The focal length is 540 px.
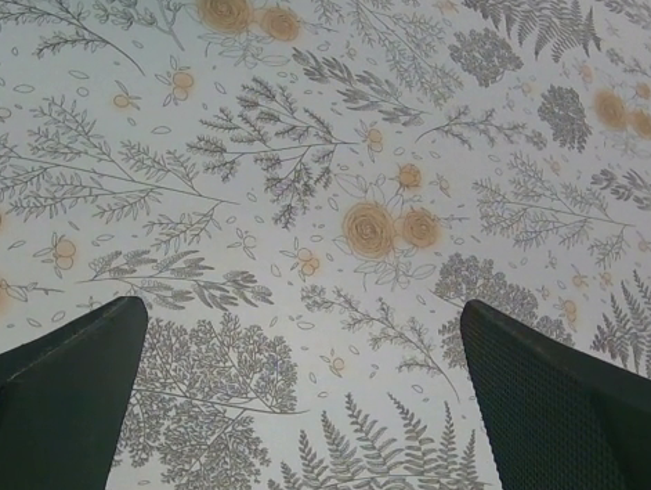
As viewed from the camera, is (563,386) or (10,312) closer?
(563,386)

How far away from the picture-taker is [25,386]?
86mm

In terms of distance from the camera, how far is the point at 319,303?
34.5 centimetres

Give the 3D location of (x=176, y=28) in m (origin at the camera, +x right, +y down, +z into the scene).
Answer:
(-0.098, -0.142, 0.351)

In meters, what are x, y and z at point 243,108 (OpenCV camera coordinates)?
(-0.054, -0.090, 0.357)

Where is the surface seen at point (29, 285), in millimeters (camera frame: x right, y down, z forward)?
(-158, 22, 282)

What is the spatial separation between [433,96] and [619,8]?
0.270 meters

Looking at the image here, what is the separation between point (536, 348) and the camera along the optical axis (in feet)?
0.349

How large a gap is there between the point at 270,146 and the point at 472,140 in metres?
0.167

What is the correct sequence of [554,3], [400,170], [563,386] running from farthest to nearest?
[554,3], [400,170], [563,386]

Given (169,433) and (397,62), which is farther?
(397,62)

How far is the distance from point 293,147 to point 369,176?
0.058 meters

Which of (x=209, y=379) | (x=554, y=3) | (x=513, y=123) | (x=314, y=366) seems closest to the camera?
(x=209, y=379)

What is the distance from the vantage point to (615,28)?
1.754 feet

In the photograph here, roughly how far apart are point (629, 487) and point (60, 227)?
0.294 m

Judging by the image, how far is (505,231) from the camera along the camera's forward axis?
418 millimetres

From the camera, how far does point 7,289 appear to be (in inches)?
10.91

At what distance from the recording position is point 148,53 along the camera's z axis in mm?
340

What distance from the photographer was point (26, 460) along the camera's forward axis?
0.086m

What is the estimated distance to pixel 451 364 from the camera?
1.219 feet

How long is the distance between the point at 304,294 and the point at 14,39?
0.230 metres

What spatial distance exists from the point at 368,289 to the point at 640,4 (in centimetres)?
44.8
